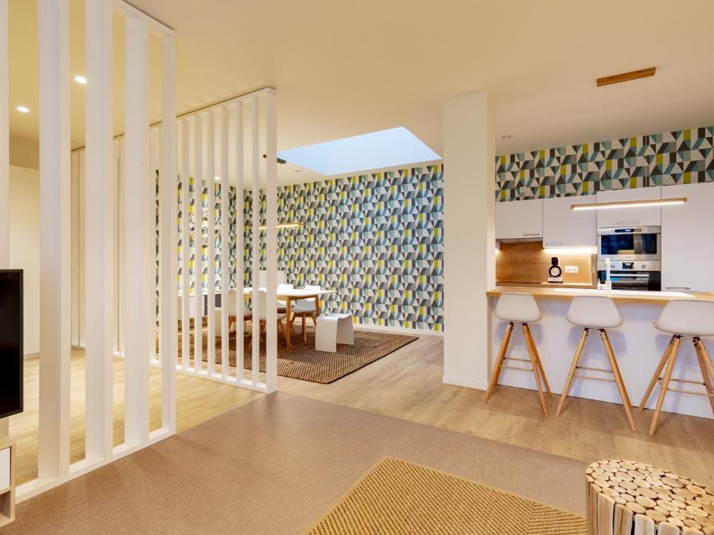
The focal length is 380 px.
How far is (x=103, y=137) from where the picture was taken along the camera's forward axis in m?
2.32

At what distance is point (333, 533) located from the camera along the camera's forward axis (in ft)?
5.58

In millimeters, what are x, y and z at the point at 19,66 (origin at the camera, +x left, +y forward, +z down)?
(2776, 3146, -1655)

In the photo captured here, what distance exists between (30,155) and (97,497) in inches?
200

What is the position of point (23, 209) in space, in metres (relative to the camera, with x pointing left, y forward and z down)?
(4.03, 4.61, -0.70)

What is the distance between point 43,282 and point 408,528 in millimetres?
2290

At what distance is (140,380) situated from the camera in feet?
8.28

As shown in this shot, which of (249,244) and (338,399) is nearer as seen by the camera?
(338,399)

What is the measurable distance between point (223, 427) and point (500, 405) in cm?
227

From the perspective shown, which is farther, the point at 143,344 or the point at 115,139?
the point at 115,139

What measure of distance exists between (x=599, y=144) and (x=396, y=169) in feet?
9.74

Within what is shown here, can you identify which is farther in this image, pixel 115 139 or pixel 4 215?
pixel 115 139

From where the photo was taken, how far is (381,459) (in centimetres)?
234

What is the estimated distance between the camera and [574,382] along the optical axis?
11.3 feet

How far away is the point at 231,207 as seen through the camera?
7.86 m

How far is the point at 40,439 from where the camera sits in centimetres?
211

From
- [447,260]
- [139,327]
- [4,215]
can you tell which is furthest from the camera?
[447,260]

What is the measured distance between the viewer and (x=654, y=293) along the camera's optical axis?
3.26 meters

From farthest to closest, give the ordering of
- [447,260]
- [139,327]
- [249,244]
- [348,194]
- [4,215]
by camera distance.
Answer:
[249,244] → [348,194] → [447,260] → [139,327] → [4,215]

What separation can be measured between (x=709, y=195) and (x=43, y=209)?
6.02 meters

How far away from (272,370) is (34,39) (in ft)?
10.5

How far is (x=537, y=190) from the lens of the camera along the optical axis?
5.58m

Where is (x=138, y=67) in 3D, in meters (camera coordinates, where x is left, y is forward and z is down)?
(1.46, 2.56, -1.34)
